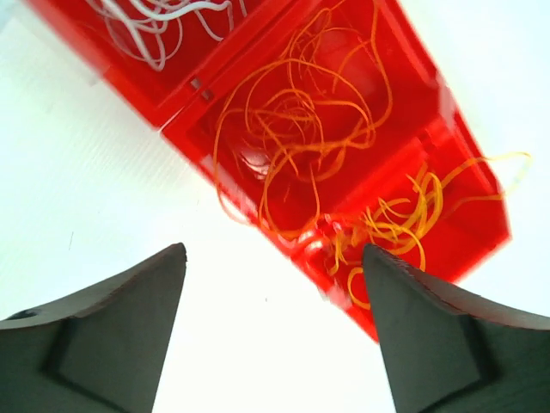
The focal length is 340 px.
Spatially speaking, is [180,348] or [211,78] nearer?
[211,78]

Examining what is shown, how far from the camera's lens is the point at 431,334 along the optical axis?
8.4 cm

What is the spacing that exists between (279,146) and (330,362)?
0.849ft

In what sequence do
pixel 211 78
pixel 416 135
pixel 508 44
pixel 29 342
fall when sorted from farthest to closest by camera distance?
1. pixel 508 44
2. pixel 416 135
3. pixel 211 78
4. pixel 29 342

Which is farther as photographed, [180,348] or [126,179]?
[180,348]

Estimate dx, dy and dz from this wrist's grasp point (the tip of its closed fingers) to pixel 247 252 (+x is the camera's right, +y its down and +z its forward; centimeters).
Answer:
(-2.7, 2.1, 16.8)

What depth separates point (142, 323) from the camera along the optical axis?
0.102m

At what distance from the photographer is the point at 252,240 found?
0.314 metres

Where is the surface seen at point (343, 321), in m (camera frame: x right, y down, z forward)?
(0.072, 0.119, 0.368)

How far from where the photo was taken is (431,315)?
84mm

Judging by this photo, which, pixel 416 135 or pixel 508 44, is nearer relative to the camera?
pixel 416 135

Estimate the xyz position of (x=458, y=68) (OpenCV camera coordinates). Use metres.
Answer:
(0.159, -0.126, 0.294)

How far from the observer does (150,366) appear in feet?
0.360

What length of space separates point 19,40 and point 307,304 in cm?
32.2

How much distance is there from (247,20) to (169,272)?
0.139m

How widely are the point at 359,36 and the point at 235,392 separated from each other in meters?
0.375

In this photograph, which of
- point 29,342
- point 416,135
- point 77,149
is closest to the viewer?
point 29,342

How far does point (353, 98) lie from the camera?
0.924 ft

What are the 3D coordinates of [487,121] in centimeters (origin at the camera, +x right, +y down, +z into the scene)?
(20.0, -8.6, 31.7)

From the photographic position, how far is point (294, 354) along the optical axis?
37.2 cm

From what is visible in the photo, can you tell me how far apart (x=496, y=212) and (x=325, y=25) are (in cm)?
20.7

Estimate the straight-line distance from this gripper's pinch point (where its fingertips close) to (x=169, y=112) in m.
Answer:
0.102

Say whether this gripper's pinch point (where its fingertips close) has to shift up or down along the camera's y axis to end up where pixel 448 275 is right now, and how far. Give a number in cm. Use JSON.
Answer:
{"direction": "down", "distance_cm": 3.5}

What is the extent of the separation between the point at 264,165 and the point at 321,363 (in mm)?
243

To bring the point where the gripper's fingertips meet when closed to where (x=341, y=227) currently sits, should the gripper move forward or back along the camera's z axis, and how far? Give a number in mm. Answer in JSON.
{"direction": "forward", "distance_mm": 85}

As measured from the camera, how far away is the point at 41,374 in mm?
60

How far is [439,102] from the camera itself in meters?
0.227
